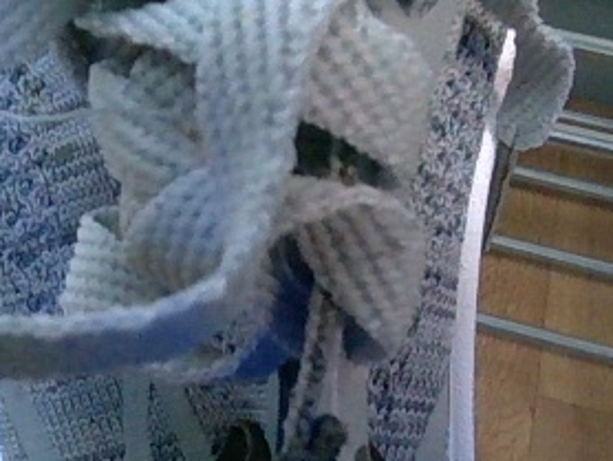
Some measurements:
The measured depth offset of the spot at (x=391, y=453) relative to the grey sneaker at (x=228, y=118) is 3.9 cm.
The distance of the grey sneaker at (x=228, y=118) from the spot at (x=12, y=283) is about 5.6 cm.
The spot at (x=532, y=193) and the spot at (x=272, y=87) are 62.4 cm apart.
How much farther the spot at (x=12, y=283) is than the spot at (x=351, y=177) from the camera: 3.8 cm.
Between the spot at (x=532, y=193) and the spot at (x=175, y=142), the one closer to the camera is the spot at (x=175, y=142).
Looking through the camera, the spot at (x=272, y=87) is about 6.2 cm away.
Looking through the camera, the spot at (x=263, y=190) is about 6.3 cm away.
